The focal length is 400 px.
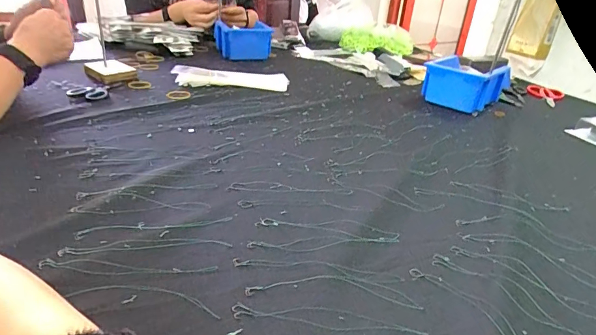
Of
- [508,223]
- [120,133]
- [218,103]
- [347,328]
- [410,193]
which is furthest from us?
[218,103]

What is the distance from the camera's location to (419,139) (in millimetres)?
645

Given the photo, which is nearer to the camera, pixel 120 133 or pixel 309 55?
pixel 120 133

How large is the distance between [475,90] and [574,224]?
0.357 meters

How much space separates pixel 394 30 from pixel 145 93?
0.806m

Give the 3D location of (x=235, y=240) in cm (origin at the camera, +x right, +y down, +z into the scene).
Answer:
(-6.2, 7.2, 39.2)

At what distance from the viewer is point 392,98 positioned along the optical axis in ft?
2.709

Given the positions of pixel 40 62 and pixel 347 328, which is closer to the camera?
pixel 347 328

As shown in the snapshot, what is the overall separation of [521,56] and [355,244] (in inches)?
71.33

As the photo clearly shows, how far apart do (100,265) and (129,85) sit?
53.6 centimetres

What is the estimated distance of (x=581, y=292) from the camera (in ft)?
1.177

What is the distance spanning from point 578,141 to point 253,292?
65.7 cm

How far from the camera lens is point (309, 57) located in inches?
44.60

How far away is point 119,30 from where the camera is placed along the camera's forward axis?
1.123 meters

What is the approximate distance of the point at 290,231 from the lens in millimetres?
411

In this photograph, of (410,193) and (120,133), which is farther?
(120,133)

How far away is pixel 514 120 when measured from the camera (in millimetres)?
758

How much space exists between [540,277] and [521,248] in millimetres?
42

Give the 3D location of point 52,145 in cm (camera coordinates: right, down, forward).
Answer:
(-33.3, -3.0, 53.6)

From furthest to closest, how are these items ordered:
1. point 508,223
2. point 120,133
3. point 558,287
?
point 120,133
point 508,223
point 558,287

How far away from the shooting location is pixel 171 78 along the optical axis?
80.9cm

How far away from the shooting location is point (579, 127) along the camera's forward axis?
0.740 meters

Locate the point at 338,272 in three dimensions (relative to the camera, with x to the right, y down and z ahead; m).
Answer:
(0.036, 0.096, 0.360)
